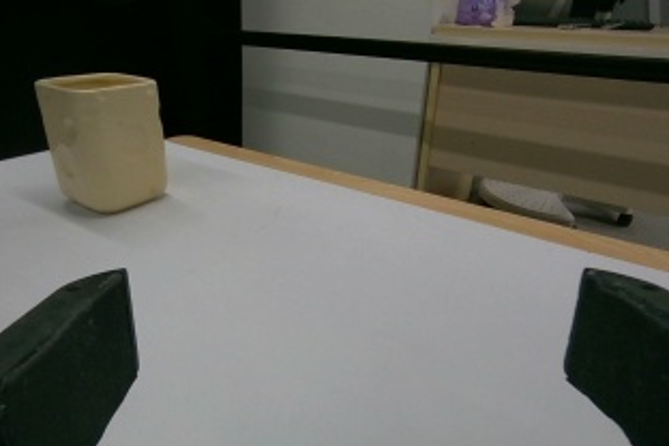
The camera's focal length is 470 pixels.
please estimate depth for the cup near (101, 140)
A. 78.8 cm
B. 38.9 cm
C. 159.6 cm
B
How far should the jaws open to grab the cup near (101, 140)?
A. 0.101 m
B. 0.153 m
A
